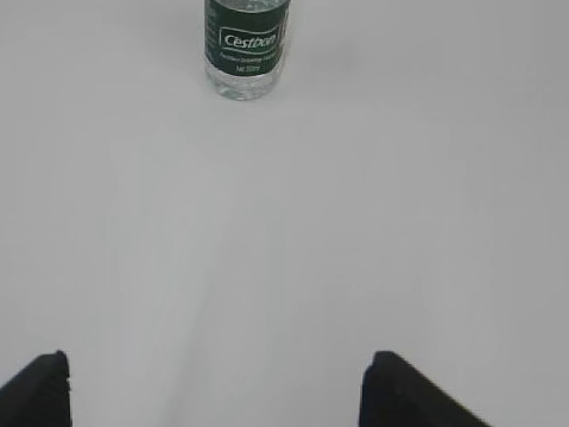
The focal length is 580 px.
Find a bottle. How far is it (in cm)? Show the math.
Position in the image: (246, 43)
Opposite edges: (203, 44), (285, 44)
Size in the image = 285 − 203 = 82 px
Real size ≈ 5.9 cm
Distance = focal length × real size / size in the image = 580 × 5.9 / 82 = 41.7 cm
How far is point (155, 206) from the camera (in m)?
0.400
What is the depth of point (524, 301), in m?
0.367
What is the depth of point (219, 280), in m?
0.371
